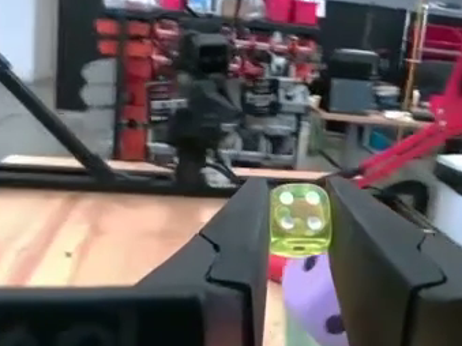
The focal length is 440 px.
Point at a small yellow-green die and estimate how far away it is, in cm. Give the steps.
Pixel: (299, 199)
Endpoints: (300, 184), (300, 256)
Apparent size = 256 − 184 = 72 px
Actual size ≈ 1.6 cm
Distance from the camera = focal length × actual size / apparent size = 440 × 1.6 / 72 = 9.8 cm
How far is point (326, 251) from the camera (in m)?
0.099
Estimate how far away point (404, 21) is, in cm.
420.4
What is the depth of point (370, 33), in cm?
411.7
